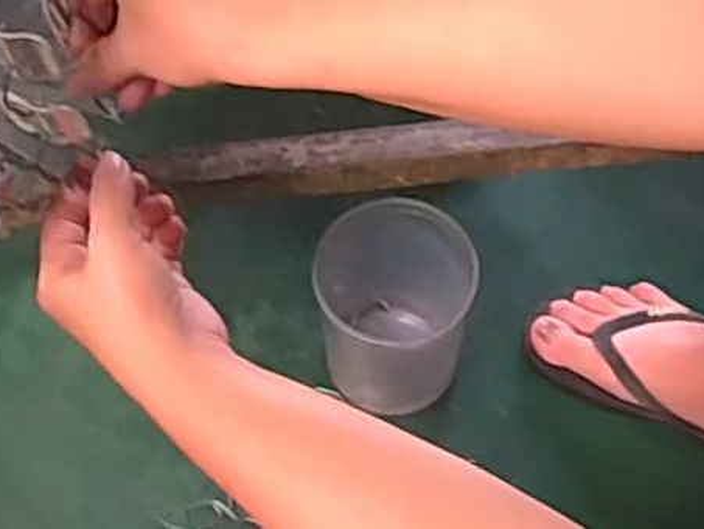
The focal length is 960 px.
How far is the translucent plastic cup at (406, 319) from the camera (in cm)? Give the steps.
Edges: (395, 196), (395, 416)
Physical size ~ 15.3 cm
Apparent size = 416 - 196 = 220 px
Distance = focal length * physical size / apparent size = 960 * 15.3 / 220 = 66.8 cm
